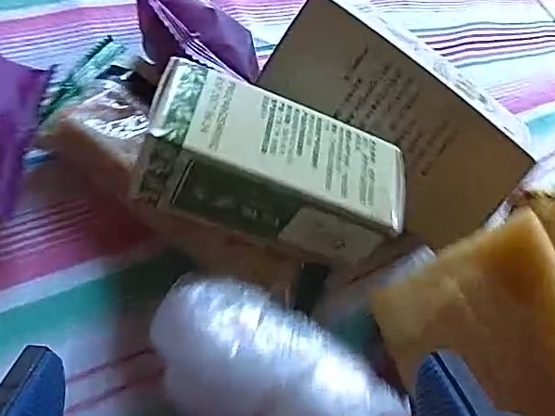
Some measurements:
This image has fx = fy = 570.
direction to move the beige box located at <400, 98> to reach the yellow sponge, left or right: right
Looking at the image, the green carton located at <271, 162> is positioned relative to the beige box located at <400, 98> in this vertical direction: down.
Which way the beige box located at <400, 98> moves to reach the green carton located at <271, 162>, left or right in the image: left.
